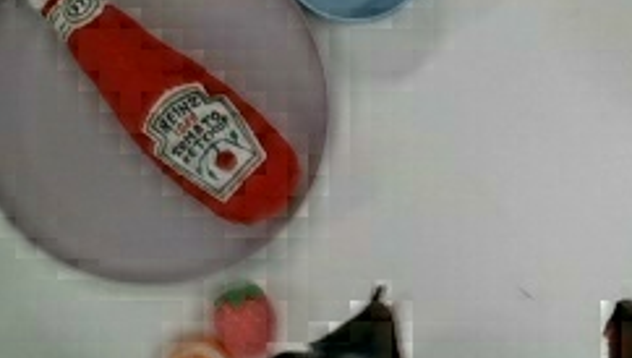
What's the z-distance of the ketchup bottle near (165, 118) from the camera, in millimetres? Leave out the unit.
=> 533
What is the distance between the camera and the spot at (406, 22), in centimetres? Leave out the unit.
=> 59.6
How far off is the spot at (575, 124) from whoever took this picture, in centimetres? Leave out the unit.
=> 59.3
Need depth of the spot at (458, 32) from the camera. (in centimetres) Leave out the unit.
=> 59.6
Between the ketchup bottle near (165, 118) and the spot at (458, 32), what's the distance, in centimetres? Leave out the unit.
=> 22.4
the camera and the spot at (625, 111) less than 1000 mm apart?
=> yes
